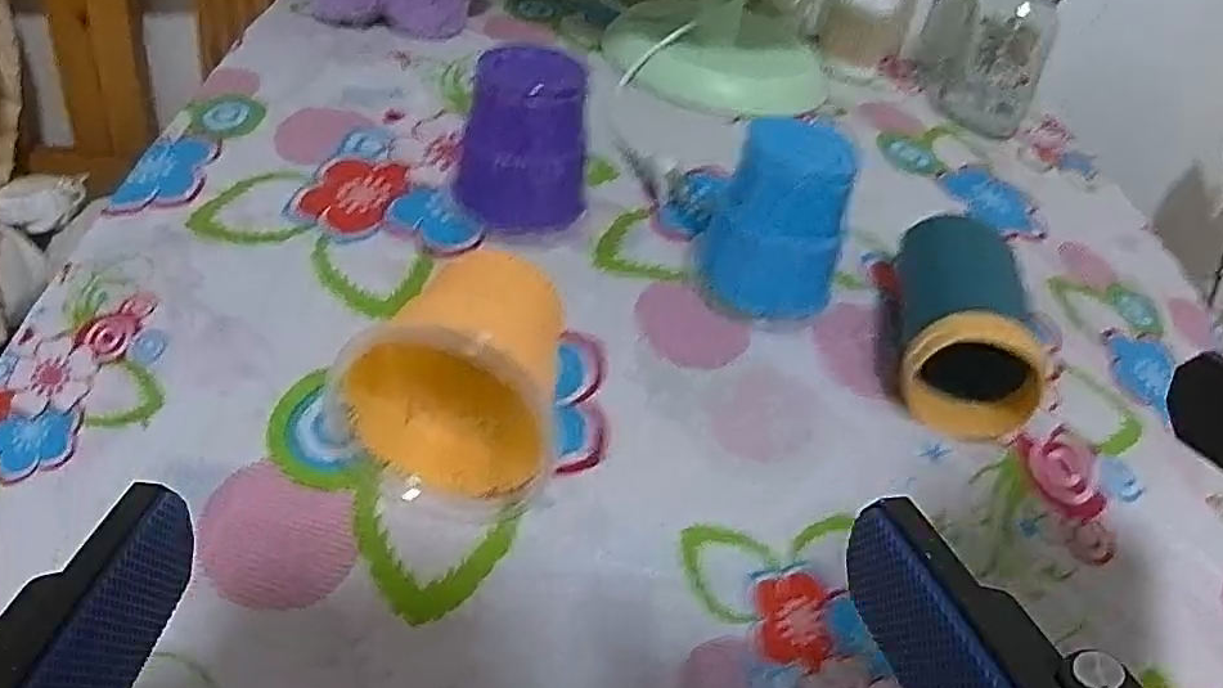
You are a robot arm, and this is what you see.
To carry the purple cup near column 522, row 139 over to the blue cup near column 779, row 219, should the arm head toward the left side of the frame?
no

If I nudge the blue cup near column 779, row 219 away from the purple cup near column 522, row 139, which way does it travel in the photo, left or right?
right

